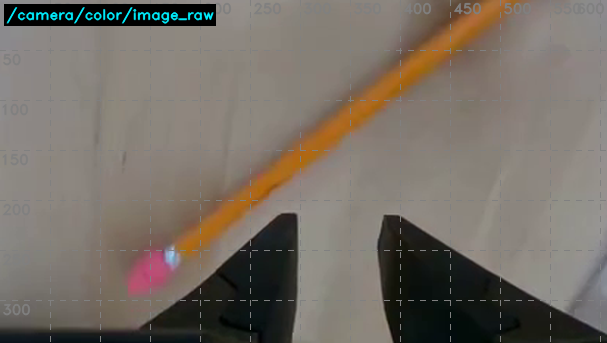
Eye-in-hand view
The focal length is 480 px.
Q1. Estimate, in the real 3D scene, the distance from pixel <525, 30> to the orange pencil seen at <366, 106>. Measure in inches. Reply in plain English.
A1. roughly 2.1in

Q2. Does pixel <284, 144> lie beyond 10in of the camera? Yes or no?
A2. No.

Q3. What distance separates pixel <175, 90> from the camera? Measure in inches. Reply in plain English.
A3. Its depth is about 6.1in.

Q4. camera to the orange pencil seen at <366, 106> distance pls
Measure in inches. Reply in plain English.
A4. I'd say 6.0in.

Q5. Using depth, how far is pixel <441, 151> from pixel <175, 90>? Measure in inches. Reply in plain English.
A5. Looks like 3.6in.

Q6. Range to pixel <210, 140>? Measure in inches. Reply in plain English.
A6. The depth is 6.4in.

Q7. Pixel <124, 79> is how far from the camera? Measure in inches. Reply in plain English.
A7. 6.1in, roughly.

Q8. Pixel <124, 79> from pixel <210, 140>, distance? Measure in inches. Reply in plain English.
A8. roughly 1.4in

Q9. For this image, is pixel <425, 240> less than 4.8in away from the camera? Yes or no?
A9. Yes.

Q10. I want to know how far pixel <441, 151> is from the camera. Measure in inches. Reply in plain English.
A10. Pixel <441, 151> sits about 6.3in away.

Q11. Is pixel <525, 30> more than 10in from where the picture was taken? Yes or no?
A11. No.

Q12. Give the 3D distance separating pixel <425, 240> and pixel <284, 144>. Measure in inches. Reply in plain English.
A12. 3.2in or so.

